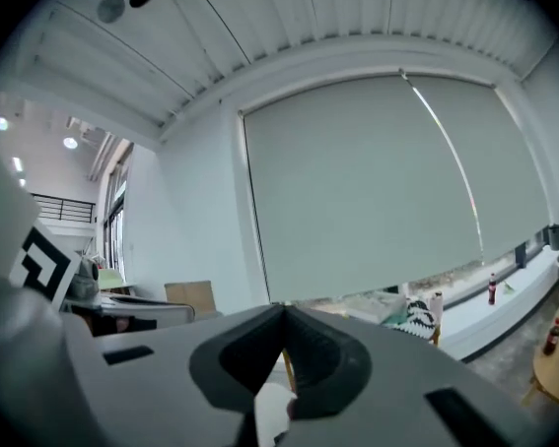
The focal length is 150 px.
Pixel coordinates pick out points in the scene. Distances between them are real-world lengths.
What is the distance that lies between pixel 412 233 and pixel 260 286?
1.139m

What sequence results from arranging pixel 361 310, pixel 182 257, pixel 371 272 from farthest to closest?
1. pixel 182 257
2. pixel 371 272
3. pixel 361 310

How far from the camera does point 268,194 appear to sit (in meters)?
1.174

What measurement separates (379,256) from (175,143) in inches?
85.37

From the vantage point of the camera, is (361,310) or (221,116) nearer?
(361,310)

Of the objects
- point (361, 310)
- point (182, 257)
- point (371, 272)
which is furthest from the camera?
point (182, 257)

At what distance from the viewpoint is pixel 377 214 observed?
2.914 feet

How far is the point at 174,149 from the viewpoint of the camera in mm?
1343

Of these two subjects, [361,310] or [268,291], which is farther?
[268,291]

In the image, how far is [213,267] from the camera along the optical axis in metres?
1.057

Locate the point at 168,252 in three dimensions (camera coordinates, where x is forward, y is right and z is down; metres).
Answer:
(1.210, -1.065, 0.266)

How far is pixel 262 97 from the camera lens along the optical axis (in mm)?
1226

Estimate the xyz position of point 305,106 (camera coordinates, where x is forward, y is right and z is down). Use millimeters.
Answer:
(1142, 226, -1051)

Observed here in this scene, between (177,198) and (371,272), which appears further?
(177,198)

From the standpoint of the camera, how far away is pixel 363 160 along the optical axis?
37.25 inches

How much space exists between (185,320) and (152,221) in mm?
1755

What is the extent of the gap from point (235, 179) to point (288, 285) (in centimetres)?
88.9

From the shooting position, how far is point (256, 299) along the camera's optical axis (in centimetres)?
97.7

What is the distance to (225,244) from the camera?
1.050 metres

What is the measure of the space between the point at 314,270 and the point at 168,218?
4.621ft

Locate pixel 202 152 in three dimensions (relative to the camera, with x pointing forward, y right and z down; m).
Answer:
(1.214, -0.702, -0.662)

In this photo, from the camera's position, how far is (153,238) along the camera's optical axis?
50.74 inches

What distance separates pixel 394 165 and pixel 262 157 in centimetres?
102.9
